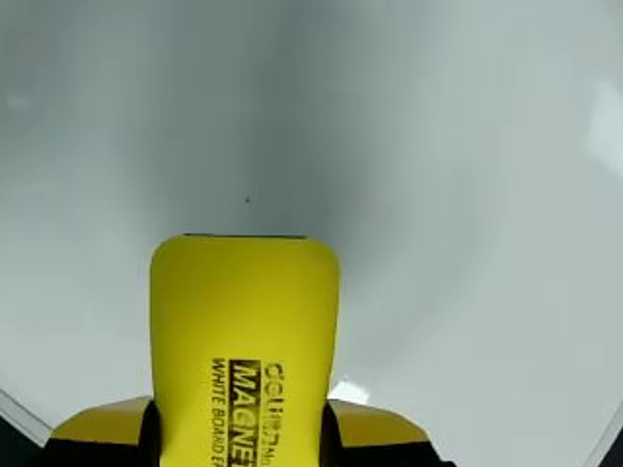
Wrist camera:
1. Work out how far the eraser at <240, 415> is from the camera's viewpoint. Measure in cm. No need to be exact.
The distance from the camera to the eraser at <240, 415> is 9 cm.
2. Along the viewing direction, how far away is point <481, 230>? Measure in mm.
The estimated depth of point <481, 230> from the camera is 185 mm.
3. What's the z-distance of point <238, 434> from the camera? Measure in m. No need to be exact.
Relative to the camera, point <238, 434> sits at a depth of 0.09 m.
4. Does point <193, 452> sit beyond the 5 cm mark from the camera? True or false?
true
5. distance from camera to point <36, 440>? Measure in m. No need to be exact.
Measured from the camera, point <36, 440> is 0.17 m away.
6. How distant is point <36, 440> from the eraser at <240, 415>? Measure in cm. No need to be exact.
Measured in 3D, the distance from the eraser at <240, 415> to point <36, 440> is 17 cm.
